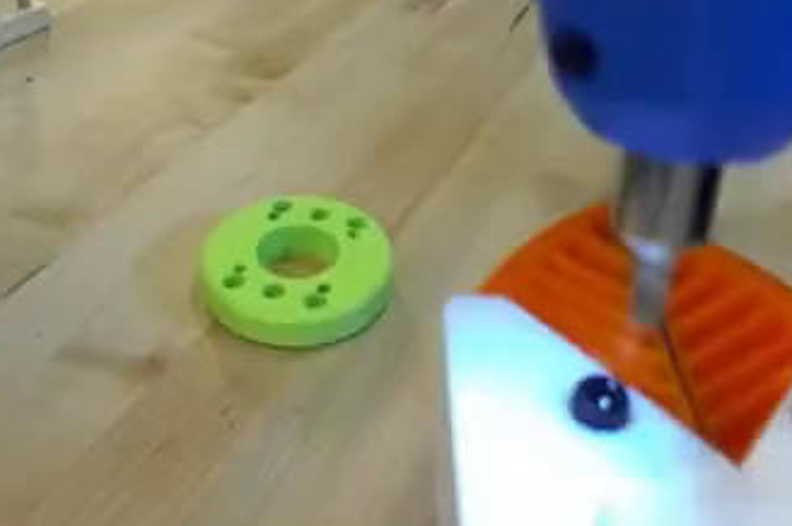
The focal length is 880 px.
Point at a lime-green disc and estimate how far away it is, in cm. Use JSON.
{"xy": [298, 252], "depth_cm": 42.2}
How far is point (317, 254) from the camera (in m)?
0.420
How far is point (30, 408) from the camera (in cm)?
34.9
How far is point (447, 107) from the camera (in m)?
0.556
